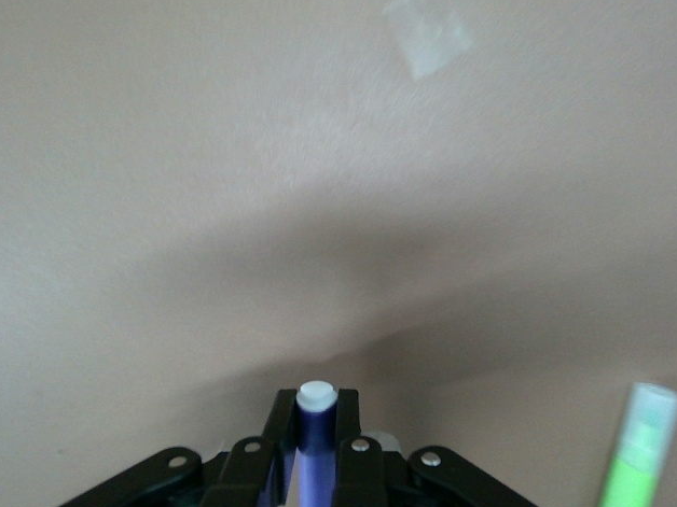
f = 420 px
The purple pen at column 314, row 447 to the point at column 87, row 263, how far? 124 millimetres
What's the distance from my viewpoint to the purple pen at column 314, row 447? 147 millimetres
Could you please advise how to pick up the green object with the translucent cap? Grip it gently around its green body rather than by the cap, which might come off.
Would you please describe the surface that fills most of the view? It is a plain, pale beige or greyish surface with soft shadows across it.
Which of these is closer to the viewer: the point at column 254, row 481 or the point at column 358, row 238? the point at column 254, row 481
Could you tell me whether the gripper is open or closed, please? The gripper is closed around an object held between its black fingers.
